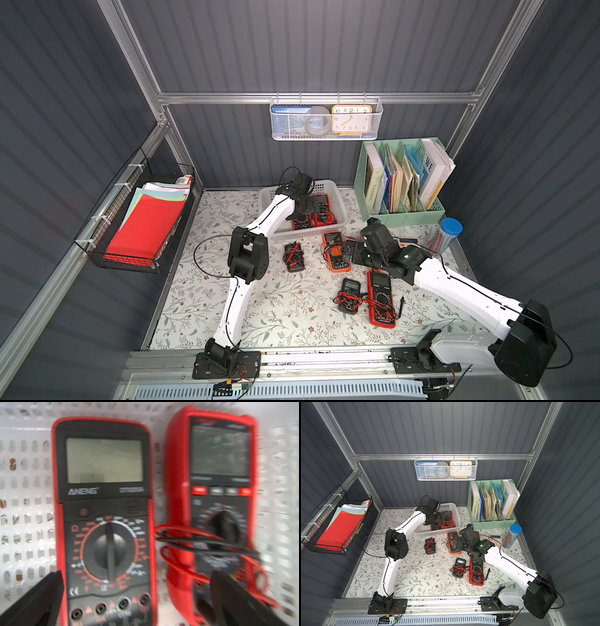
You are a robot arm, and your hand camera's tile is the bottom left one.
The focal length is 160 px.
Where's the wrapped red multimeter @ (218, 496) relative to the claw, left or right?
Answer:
To grasp the wrapped red multimeter @ (218, 496), the jaws have to slide right.
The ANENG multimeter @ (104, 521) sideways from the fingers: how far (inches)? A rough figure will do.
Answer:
The TCP must translate sideways to align with the ANENG multimeter @ (104, 521), by 1 inch to the left.
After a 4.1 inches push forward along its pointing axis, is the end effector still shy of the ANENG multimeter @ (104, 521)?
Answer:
nope
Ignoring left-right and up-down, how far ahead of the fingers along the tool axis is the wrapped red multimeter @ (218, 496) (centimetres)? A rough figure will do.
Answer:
The approach-axis offset between the TCP and the wrapped red multimeter @ (218, 496) is 5 centimetres.
